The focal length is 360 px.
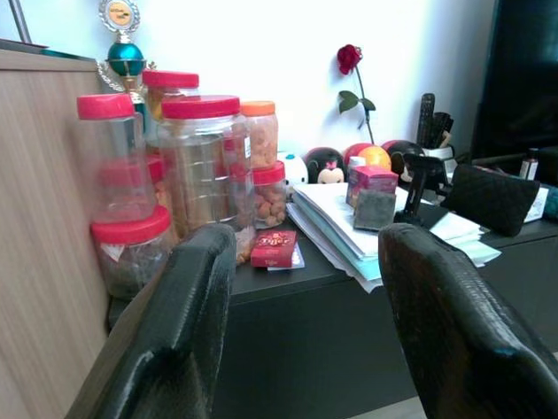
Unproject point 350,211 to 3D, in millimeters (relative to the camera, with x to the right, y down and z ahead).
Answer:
(128, 3, 642)

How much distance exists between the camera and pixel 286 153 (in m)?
0.850

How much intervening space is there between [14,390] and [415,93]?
99.7 centimetres

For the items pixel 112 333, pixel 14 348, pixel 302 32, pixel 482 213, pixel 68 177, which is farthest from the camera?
pixel 302 32

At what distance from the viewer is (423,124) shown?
96.5cm

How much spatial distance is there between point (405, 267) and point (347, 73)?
893 mm

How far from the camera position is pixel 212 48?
2.610 ft

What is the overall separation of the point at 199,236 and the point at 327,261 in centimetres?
52.9

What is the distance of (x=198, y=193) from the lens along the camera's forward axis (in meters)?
0.555

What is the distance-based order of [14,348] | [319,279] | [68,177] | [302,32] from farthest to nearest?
[302,32] > [319,279] > [68,177] > [14,348]

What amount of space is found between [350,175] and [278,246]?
203 mm

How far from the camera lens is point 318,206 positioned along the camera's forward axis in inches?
25.86

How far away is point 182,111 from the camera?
0.498 metres

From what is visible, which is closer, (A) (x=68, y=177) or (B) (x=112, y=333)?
(B) (x=112, y=333)

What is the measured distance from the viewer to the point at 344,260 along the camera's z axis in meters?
0.565

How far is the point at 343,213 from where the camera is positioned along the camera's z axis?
62.5 centimetres

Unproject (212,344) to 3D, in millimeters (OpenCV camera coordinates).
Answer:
(-14, 27, 73)

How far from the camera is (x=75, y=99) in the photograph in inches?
20.37

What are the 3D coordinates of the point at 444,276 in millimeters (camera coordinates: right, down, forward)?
(31, 13, 67)

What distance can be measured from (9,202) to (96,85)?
1.597 ft

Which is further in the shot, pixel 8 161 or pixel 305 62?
pixel 305 62

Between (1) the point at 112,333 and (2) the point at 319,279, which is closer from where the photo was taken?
(1) the point at 112,333

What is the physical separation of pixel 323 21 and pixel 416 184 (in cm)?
49.9
